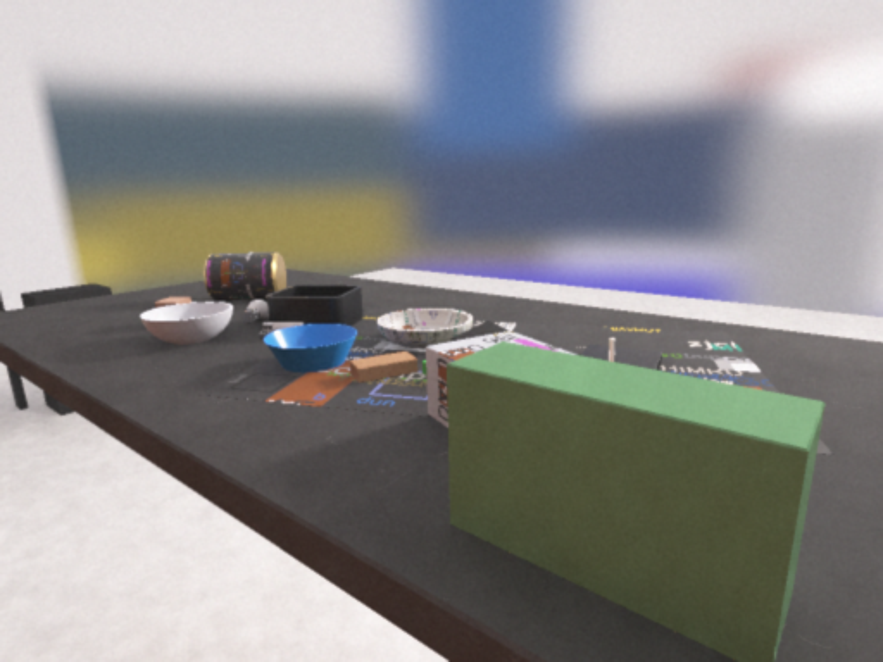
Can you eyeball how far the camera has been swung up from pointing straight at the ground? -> 75°
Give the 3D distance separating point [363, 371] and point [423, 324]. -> 18.2 cm
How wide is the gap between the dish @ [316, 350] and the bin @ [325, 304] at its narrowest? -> 7.1 cm
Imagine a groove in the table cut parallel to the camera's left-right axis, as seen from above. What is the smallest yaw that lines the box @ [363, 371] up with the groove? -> 26°
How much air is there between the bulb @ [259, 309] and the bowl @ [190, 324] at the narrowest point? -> 2.2 cm
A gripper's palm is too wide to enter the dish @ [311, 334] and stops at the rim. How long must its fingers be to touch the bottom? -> 2.6 cm
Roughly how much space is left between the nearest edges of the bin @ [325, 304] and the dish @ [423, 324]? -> 6.0 cm
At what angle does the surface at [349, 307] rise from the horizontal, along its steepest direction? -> 90°
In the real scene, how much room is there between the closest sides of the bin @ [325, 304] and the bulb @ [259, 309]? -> 2.0 cm
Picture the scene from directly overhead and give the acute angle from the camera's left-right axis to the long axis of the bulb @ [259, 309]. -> 88°
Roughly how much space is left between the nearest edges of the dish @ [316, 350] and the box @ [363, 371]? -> 1.9 cm
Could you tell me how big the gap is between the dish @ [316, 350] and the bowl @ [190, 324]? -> 10.2 cm
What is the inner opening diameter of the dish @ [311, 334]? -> 8.8 cm
